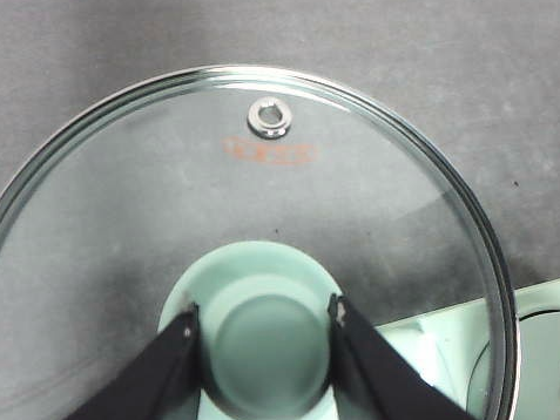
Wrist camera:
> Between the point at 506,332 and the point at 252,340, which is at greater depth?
My answer is the point at 506,332.
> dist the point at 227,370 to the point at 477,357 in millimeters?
Just about 287 mm.
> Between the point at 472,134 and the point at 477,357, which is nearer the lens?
The point at 477,357, by the look of it.
